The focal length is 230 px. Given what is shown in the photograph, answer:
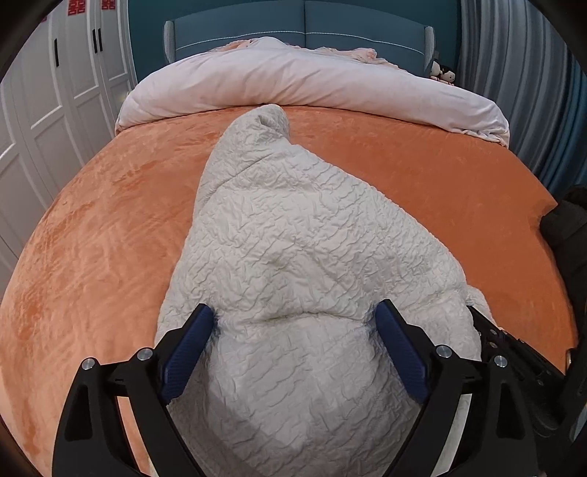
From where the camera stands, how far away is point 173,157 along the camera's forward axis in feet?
1.367

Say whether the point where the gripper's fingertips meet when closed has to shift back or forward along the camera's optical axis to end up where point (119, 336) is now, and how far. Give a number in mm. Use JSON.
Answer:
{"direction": "forward", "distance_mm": 46}

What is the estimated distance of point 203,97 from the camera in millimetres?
593

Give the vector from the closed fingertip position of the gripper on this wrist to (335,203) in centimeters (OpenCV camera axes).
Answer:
(2.4, -6.1, 0.1)

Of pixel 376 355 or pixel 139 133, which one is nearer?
pixel 376 355

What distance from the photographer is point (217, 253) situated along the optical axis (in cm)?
12.4

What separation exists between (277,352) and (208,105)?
31.42 inches

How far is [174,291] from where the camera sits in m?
0.124

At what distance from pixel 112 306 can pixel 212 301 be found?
0.644 ft

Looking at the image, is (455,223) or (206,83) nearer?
(455,223)

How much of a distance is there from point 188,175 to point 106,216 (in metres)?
0.174

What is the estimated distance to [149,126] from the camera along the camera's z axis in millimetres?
612

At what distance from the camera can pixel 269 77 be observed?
1.807ft

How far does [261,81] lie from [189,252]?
2.199 feet

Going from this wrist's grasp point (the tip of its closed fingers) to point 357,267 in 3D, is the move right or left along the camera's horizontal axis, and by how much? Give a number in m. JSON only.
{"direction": "right", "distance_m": 0.034}

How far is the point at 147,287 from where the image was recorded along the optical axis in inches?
8.59

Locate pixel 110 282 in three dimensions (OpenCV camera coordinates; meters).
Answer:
(-0.239, 0.047, 0.218)

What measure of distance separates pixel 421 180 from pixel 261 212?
0.348 m

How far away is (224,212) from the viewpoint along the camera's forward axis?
136 mm

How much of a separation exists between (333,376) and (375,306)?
46 millimetres

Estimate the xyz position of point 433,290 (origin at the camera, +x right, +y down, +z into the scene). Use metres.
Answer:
(0.090, 0.029, 0.125)

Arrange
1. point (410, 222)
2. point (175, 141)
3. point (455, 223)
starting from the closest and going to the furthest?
point (410, 222)
point (455, 223)
point (175, 141)

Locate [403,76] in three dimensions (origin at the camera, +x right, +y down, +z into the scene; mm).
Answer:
(351, -553, 519)

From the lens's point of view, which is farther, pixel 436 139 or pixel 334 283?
pixel 436 139

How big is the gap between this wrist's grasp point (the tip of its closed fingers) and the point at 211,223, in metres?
0.072

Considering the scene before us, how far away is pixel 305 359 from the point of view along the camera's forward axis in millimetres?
101

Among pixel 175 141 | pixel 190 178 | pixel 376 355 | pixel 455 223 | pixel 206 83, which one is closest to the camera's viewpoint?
pixel 376 355
